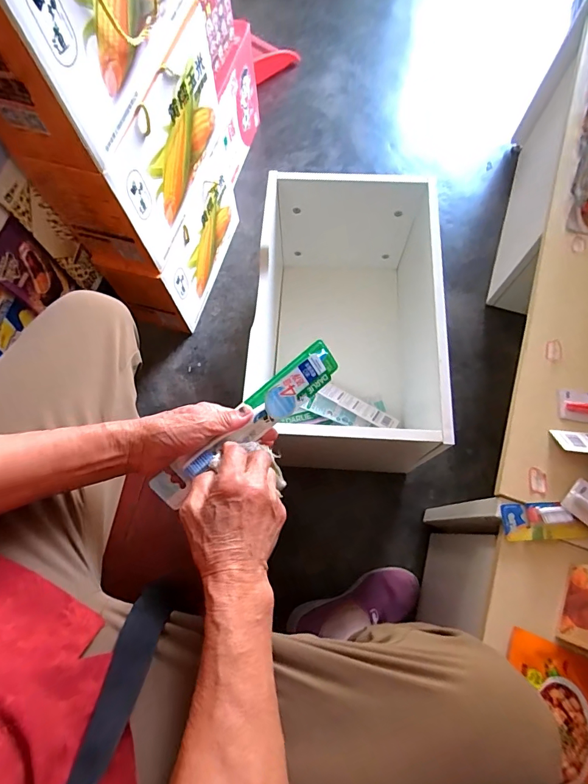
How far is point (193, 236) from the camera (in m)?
0.786
